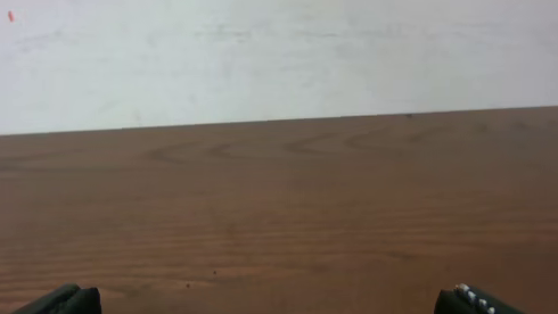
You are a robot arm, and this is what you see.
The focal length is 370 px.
Q: Which one is closer to the lens, the surface at x=450, y=127 or the surface at x=51, y=101, in this image?
A: surface at x=51, y=101
Q: How far is the white wall seen at x=268, y=39 from me, looking through this camera? Measure in meters.
A: 0.559
Q: Is the surface at x=11, y=195 nearer to the camera than the surface at x=203, y=244, or the other way round?
A: surface at x=203, y=244
Q: depth from camera for the surface at x=493, y=88
Measure in meters.
A: 0.700
Q: At what distance from the camera does the surface at x=54, y=97 appear? Measure in meters.
A: 0.525
Q: Could you estimate how far the surface at x=247, y=213 is from the camera? Measure in meters.
A: 0.399
Q: What is the Euclidean distance between the surface at x=493, y=88 and the white wall seen at x=268, y=39? Measure in meters.
A: 0.442
